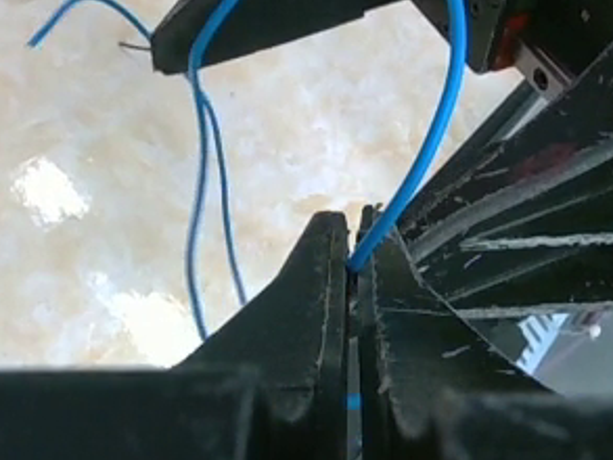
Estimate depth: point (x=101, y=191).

Approximately 0.439 meters

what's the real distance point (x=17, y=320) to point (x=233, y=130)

Approximately 0.160 meters

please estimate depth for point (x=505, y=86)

Approximately 0.616 meters

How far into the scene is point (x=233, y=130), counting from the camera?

Approximately 0.486 meters

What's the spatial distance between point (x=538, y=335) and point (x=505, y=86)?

Approximately 0.187 meters

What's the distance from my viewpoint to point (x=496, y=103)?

Approximately 0.606 meters

